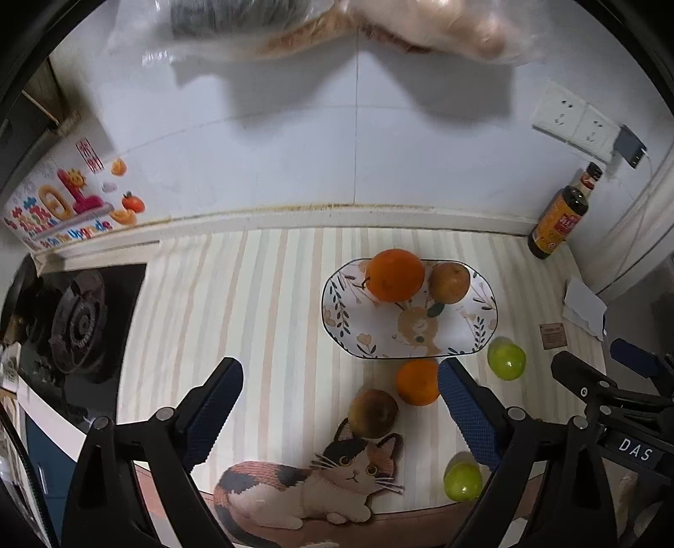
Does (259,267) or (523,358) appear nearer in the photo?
(523,358)

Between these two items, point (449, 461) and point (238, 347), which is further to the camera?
point (238, 347)

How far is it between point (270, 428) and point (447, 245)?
419 mm

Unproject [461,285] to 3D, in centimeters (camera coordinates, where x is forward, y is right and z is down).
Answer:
(33.3, 17.1, -0.1)

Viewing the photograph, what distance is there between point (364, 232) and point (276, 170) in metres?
0.188

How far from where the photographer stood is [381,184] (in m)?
0.385

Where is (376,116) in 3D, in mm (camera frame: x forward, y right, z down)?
(274, 48, -216)

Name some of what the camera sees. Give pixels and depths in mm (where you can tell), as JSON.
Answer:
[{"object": "floral oval plate", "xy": [471, 337], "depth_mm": 345}, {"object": "brown apple", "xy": [373, 413], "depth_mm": 266}, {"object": "gas hob", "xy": [76, 320]}, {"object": "cat-shaped mat", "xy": [311, 484], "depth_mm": 268}]

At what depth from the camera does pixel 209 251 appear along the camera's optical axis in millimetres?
442

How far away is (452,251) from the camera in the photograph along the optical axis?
1.418 ft

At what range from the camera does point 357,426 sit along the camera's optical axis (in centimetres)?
26.8

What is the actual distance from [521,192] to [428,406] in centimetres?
40.2

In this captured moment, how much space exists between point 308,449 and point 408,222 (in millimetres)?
403

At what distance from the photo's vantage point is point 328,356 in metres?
0.353

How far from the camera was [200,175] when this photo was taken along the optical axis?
34.6 centimetres

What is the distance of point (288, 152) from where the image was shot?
1.072 ft

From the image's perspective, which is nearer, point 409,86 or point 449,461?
point 409,86

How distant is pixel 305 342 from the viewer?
0.364 meters
